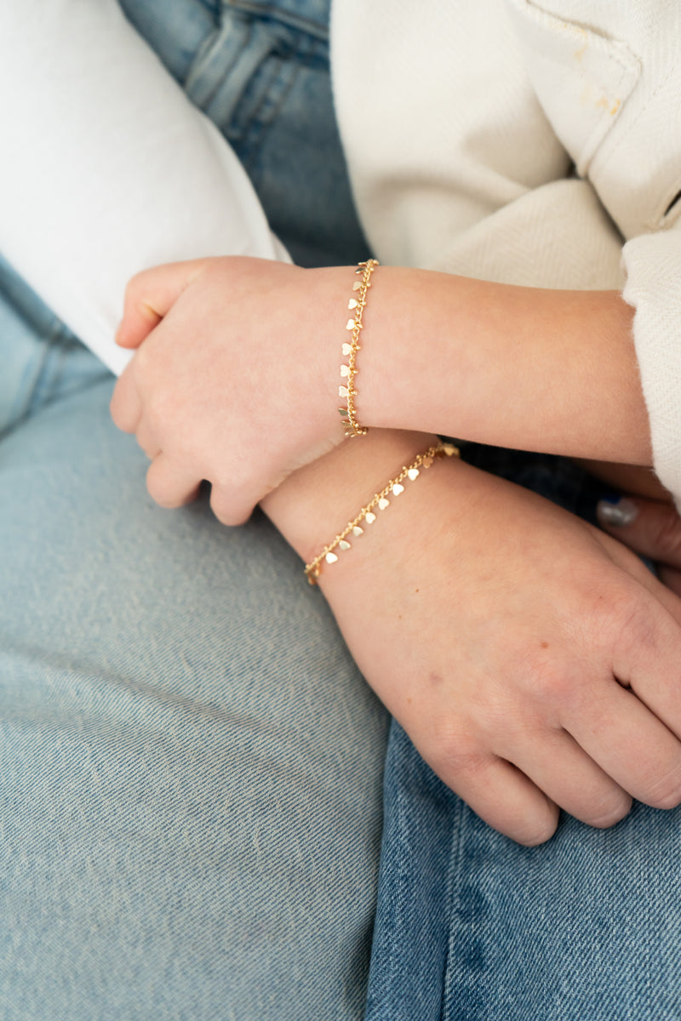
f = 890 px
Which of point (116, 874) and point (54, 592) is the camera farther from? point (54, 592)
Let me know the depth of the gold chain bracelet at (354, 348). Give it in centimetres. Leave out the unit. 28.6
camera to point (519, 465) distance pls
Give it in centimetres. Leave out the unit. 34.7
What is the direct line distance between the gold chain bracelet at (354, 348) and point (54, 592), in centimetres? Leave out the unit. 14.1
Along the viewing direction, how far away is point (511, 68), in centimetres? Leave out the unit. 31.3
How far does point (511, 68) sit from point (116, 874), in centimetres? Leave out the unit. 29.9
